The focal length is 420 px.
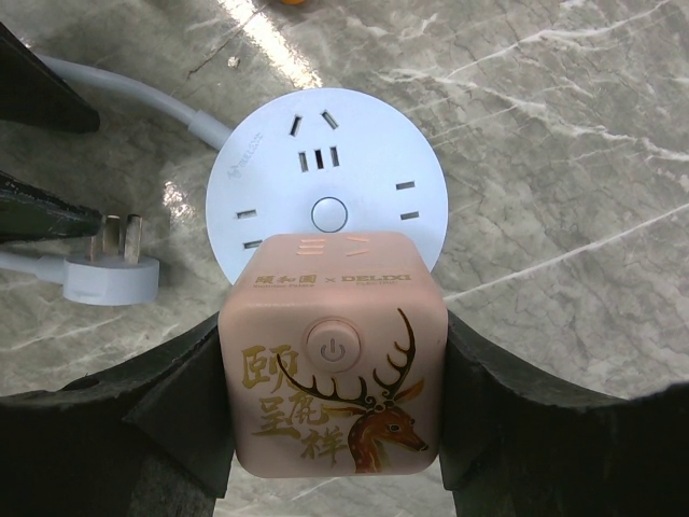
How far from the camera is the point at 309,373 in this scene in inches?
4.10

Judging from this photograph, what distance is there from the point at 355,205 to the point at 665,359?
20.0cm

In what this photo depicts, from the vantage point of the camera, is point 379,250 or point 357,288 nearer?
point 357,288

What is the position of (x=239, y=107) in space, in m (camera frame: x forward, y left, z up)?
(0.191, 0.051, 0.067)

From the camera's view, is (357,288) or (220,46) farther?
(220,46)

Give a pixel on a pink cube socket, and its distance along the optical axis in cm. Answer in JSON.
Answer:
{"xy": [334, 366], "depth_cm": 10.3}

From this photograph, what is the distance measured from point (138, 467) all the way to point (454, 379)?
0.068m

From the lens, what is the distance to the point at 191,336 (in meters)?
0.107

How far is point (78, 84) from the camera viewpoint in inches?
7.22

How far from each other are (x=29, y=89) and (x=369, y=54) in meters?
0.137

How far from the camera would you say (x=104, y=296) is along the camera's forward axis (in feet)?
0.548

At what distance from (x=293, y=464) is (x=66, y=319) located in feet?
0.510

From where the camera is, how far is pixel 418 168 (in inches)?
6.77

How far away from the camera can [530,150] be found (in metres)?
0.206

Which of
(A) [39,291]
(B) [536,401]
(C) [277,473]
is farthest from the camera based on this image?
(A) [39,291]

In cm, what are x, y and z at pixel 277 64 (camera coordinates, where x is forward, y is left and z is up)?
(18.9, 3.4, 8.6)

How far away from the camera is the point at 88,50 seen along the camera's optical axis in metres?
0.181

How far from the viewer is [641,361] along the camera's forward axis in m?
0.234
